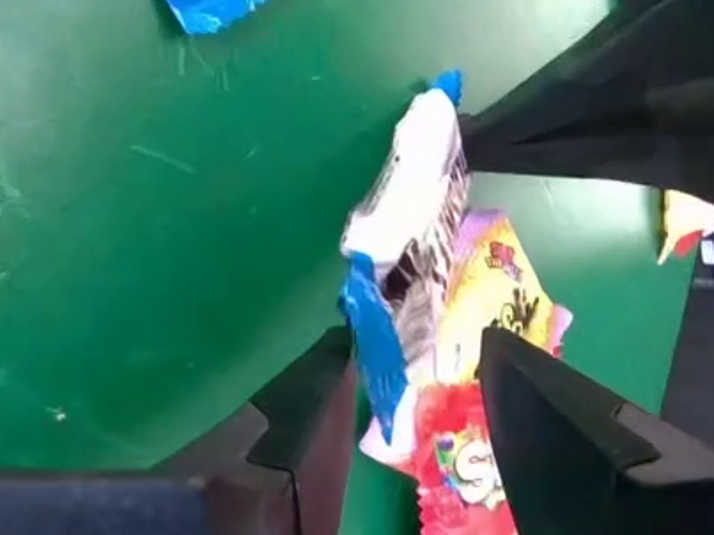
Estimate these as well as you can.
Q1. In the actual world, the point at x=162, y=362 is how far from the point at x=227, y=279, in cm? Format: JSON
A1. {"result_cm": 1.8}

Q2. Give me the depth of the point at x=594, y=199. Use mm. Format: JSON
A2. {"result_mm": 251}

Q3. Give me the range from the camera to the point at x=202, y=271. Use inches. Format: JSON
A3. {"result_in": 3.9}

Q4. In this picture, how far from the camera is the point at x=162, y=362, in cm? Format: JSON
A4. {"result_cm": 9.5}

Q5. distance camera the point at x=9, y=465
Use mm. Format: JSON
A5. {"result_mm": 79}

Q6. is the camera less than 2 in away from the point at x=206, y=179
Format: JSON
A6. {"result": false}

